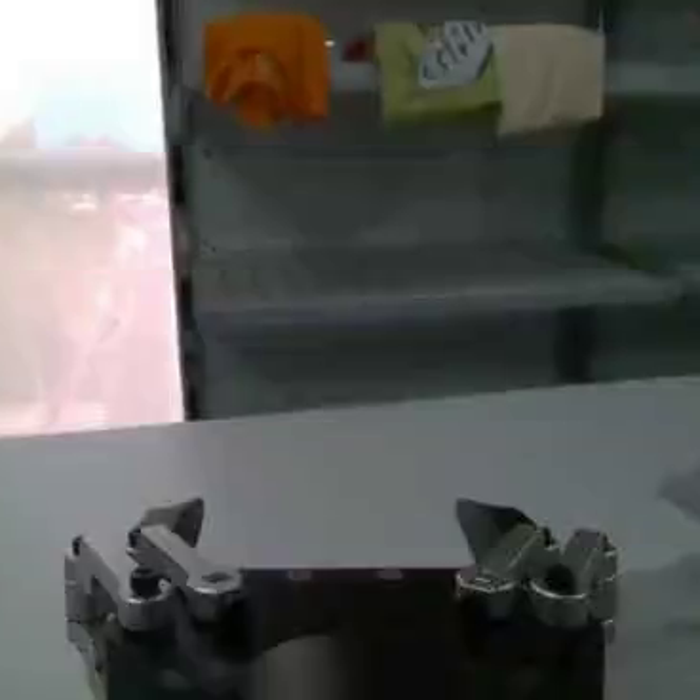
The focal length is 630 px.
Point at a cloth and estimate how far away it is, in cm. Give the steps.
Location: (265, 46)
Endpoints: (206, 71), (328, 71)
Size in the image = 328 - 206 = 122 px
Real size: about 17.7 cm
Distance = focal length * real size / size in the image = 630 * 17.7 / 122 = 91.4 cm
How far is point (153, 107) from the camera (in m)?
1.41
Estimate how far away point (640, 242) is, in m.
1.43
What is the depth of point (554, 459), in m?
0.44
